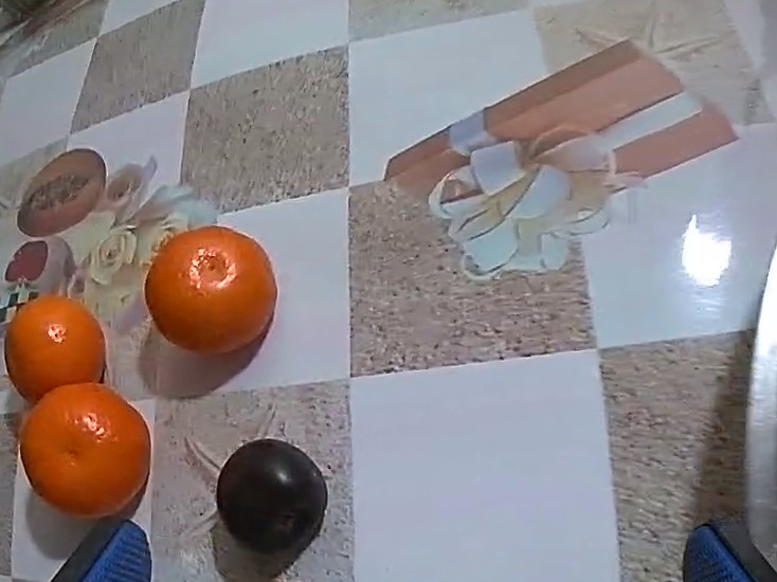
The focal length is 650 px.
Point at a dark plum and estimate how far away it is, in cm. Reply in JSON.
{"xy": [270, 493], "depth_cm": 15.0}
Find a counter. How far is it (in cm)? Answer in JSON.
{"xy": [469, 459], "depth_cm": 16.1}
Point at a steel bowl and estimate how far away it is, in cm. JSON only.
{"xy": [765, 353], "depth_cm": 11.8}
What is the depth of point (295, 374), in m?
0.18
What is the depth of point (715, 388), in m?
0.15
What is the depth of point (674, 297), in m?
0.16
